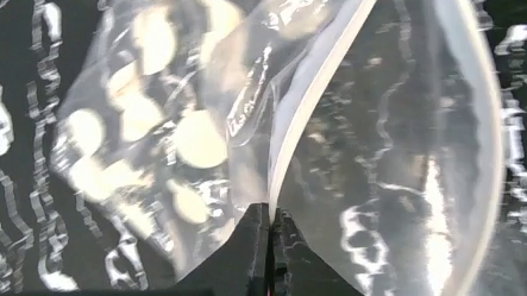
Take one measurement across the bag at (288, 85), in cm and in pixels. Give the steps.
Physical size: about 27.5 cm
Endpoints: (74, 85), (496, 85)
Apparent size = 496 - 74 = 422 px
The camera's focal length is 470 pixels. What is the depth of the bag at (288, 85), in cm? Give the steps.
Depth = focal length * physical size / apparent size = 470 * 27.5 / 422 = 30.6 cm
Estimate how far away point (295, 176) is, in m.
0.294
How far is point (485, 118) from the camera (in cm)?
27.0
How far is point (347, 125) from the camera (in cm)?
28.6
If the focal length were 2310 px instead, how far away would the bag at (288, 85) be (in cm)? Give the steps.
Depth = focal length * physical size / apparent size = 2310 * 27.5 / 422 = 150.5 cm
